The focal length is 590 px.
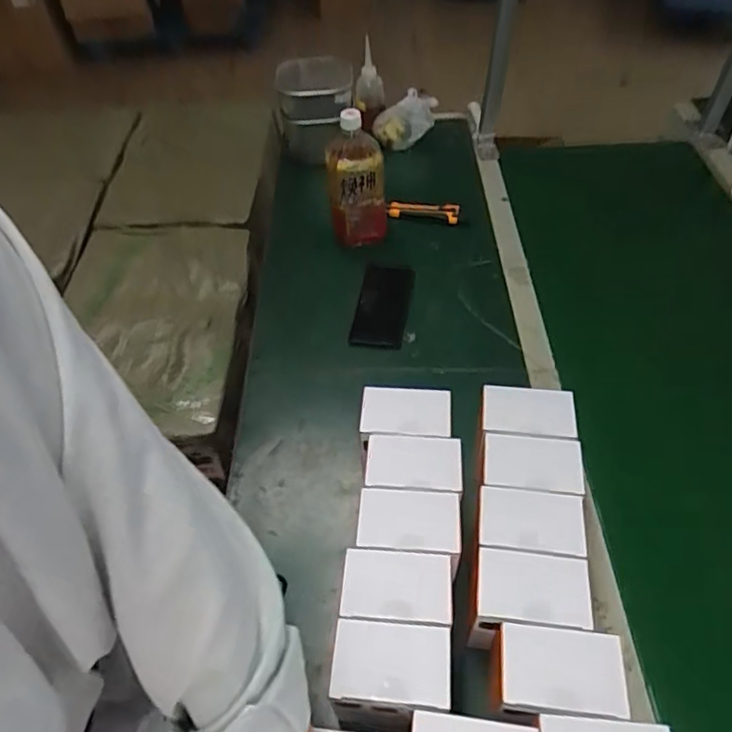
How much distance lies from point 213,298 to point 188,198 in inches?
14.95

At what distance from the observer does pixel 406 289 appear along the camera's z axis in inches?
35.62

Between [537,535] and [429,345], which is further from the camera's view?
[429,345]

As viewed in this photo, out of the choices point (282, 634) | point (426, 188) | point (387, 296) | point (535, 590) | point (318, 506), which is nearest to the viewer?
point (282, 634)

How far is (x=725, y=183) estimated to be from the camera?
1.048 m

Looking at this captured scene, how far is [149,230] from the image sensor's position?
4.129 feet

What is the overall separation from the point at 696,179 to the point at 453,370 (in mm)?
641

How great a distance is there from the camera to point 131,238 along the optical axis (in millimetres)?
1275

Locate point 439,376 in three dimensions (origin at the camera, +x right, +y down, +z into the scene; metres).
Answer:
(0.105, 0.015, 0.849)

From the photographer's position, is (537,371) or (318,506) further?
(537,371)

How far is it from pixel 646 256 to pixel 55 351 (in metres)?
1.227

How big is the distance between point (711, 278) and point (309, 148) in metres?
0.828

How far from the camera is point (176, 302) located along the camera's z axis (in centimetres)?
116.4

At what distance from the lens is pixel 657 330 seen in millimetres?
1318

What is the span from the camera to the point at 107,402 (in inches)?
12.20

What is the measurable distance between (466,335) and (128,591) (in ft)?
2.077

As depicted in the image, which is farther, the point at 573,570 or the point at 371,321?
the point at 371,321

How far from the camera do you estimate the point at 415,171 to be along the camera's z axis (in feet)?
3.782

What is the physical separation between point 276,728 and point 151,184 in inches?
51.82

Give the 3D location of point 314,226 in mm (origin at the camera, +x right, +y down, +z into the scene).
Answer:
(-96, -259, 1099)

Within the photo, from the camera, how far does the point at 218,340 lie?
106.4 centimetres

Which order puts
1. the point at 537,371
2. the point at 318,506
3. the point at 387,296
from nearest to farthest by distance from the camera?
1. the point at 318,506
2. the point at 537,371
3. the point at 387,296

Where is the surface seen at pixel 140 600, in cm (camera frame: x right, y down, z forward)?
(-12.8, 13.3, 33.4)
